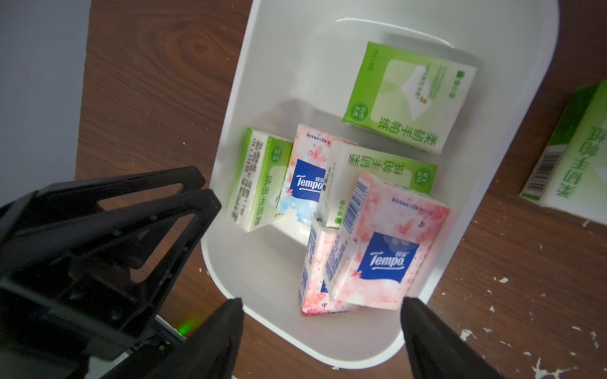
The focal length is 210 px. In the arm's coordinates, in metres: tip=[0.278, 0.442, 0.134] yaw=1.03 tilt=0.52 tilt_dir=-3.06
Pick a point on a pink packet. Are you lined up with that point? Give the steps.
Pink packet: pixel (384, 249)
Going straight down, the gripper lands at: (338, 275)
Offset right in the image ≈ 0.026 m
Offset up in the image ≈ 0.017 m
Image right, in the arm's axes = (cos(yaw), sin(yaw)) = (cos(1.03), sin(1.03)) = (0.515, 0.857)
Image up, in the arm's axes = (-sin(yaw), cos(yaw)) = (-0.857, 0.515)
Move = offset right * image right + offset up * image up = 0.026 * (0.515, 0.857) + 0.017 * (-0.857, 0.515) = (-0.001, 0.031) m
New position = tip + move = (0.278, 0.442) + (-0.001, 0.031) = (0.277, 0.473) m
Length of the move = sqrt((-0.001)^2 + 0.031^2) = 0.031 m
Lined up (within 0.02 m)? 0.031 >= 0.02, so no
